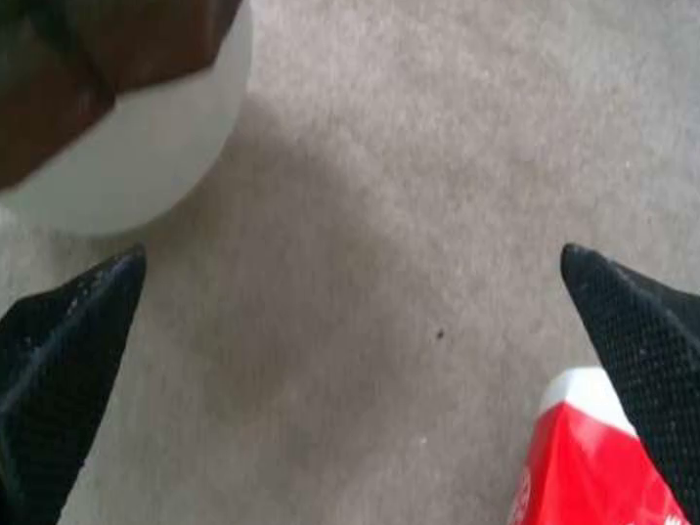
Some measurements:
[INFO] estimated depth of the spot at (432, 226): 41.1 centimetres.
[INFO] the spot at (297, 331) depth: 34.8 centimetres.
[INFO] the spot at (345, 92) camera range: 47.4 centimetres.
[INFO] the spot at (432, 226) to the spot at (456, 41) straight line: 20.8 centimetres.
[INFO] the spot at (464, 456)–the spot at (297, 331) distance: 13.1 centimetres.
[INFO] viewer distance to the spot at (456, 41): 53.3 centimetres.
